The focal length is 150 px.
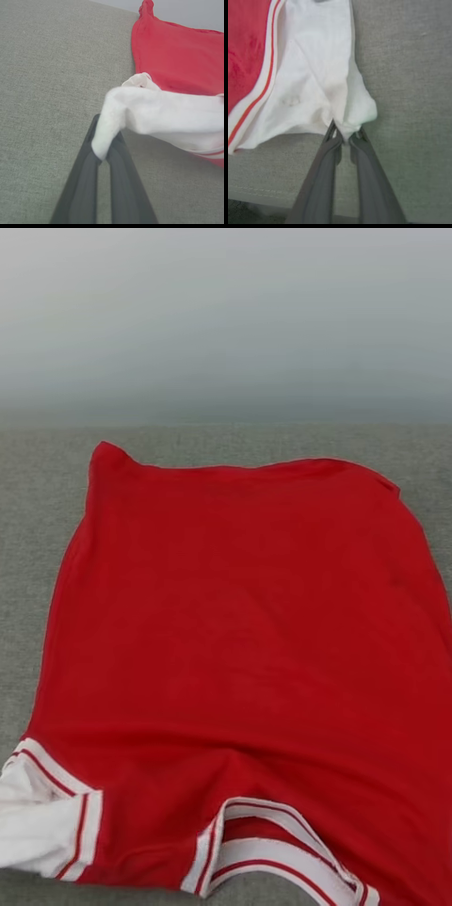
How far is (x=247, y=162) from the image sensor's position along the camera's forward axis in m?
0.163

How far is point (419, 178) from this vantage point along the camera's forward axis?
11.7cm

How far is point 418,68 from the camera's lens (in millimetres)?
116

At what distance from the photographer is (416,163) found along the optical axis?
0.387 ft

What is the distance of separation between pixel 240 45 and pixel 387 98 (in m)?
0.160

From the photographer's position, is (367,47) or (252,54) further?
(252,54)

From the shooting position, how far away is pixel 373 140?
126 millimetres

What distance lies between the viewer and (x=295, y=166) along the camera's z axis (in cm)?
14.7

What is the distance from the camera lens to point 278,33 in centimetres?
13.1

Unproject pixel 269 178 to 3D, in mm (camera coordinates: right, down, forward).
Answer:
(-73, 69, 157)

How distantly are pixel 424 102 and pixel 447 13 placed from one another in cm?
6.9

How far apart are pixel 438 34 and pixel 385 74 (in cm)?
4.9

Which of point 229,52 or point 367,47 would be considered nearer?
point 367,47

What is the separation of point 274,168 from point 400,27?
17.2cm

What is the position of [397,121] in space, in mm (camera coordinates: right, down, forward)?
(46, 8, 121)

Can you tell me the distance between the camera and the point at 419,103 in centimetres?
11.7

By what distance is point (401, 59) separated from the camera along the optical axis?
0.118m

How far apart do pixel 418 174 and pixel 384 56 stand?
98 millimetres

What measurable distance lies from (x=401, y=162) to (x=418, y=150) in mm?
17

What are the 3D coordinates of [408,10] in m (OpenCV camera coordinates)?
(0.054, -0.081, 0.115)

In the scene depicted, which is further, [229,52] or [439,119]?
[229,52]
